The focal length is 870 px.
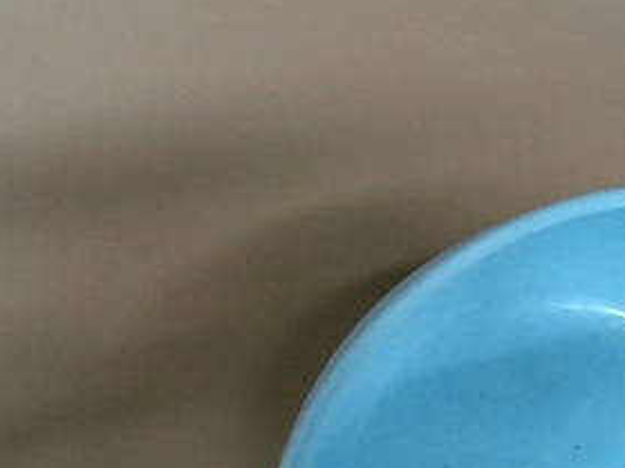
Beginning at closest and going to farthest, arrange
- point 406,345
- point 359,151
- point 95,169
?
1. point 406,345
2. point 95,169
3. point 359,151

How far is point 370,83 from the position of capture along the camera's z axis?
11.74 inches

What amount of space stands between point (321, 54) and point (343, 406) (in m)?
0.163

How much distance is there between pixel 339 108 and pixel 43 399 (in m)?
0.138

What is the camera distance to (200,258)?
293mm

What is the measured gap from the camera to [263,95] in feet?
0.945

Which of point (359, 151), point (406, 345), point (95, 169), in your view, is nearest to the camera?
point (406, 345)

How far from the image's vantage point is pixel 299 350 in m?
0.311

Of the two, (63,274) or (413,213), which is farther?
(413,213)

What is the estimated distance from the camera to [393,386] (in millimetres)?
161

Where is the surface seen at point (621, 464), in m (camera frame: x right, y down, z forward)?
(0.063, 0.047, 0.176)

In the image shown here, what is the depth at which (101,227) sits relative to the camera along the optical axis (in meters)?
0.281

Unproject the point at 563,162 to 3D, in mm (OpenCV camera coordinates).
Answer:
(95, -27, 328)

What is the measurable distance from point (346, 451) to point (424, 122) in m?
0.171

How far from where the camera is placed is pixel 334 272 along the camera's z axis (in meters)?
0.309

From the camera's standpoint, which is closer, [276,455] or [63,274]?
[63,274]

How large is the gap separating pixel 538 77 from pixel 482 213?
5.4 cm

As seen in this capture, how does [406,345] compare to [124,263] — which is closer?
[406,345]

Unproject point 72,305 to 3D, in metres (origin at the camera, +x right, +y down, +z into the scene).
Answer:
(-0.078, 0.023, 0.284)

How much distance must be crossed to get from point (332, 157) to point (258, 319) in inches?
2.43

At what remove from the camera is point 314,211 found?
0.302 m

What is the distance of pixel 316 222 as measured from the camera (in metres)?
0.303
